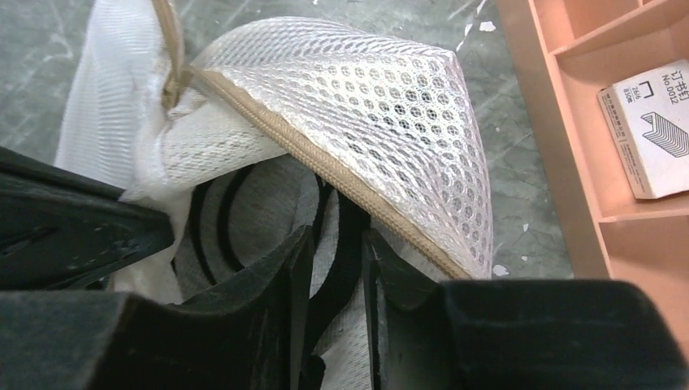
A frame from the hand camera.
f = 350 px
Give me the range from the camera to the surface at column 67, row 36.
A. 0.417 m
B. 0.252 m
B
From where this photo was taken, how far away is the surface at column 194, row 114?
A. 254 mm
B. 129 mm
B
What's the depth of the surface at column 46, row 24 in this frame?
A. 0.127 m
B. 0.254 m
B
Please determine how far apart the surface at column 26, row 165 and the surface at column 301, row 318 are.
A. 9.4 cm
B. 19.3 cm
A
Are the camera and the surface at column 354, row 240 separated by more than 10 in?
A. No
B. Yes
A
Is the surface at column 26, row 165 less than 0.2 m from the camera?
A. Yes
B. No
A
